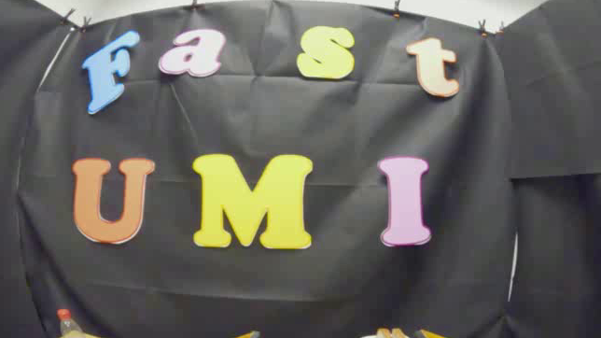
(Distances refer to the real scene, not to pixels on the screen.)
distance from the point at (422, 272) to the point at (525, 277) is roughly 377 mm
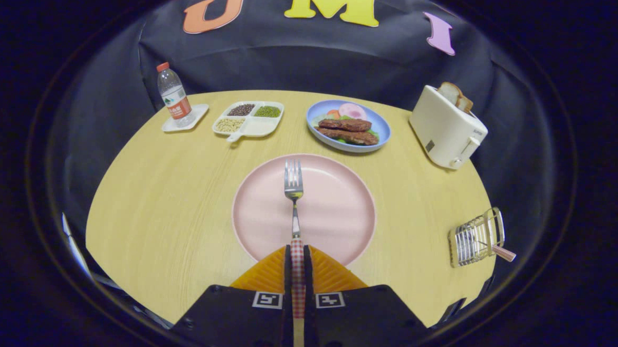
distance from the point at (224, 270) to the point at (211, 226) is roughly 79 mm
